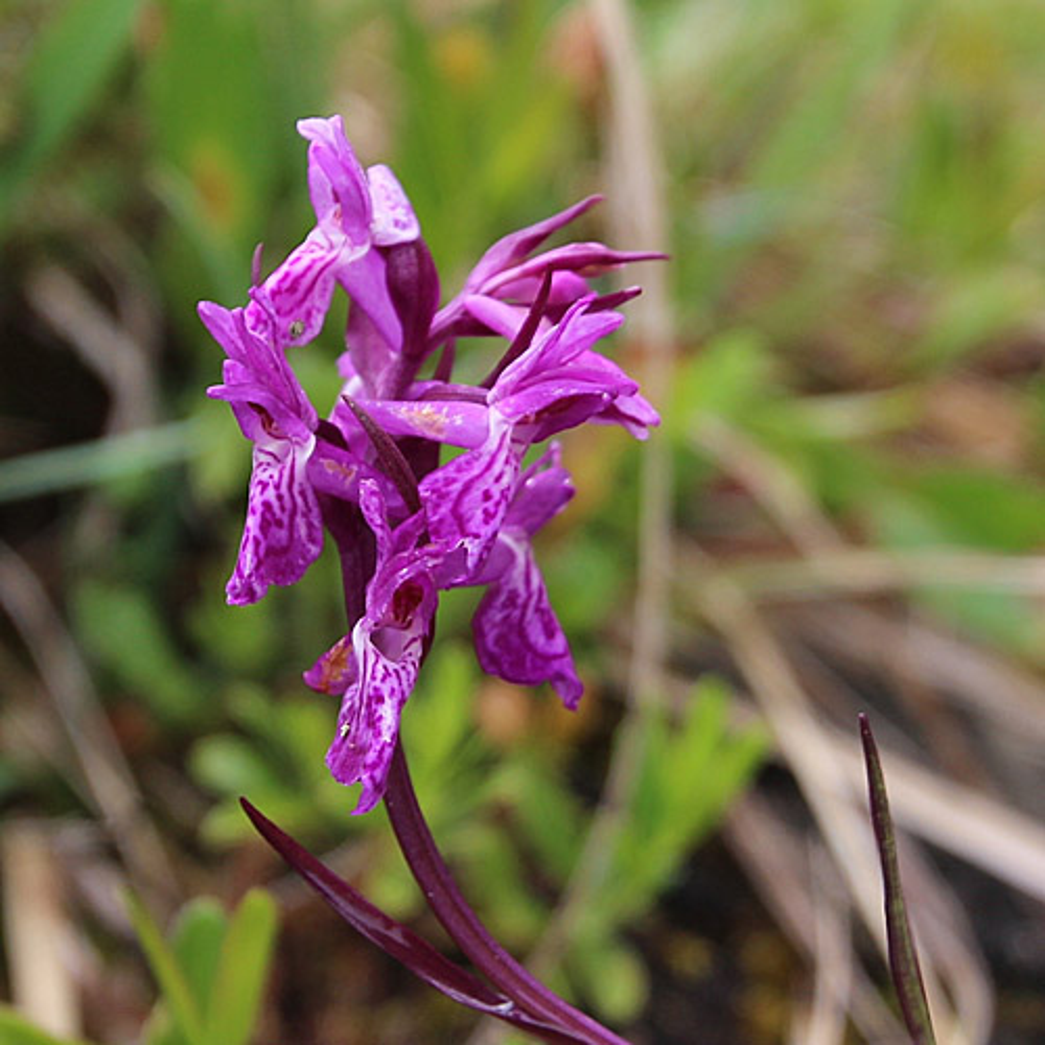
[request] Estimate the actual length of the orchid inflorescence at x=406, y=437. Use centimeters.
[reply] 3.7 centimeters
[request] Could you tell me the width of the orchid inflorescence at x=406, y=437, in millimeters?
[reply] 23 millimeters
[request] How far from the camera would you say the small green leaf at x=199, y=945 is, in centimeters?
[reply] 15.2 centimeters
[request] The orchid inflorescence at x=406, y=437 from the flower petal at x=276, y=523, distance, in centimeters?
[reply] 1.0 centimeters
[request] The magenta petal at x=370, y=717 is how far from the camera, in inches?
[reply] 4.5 inches
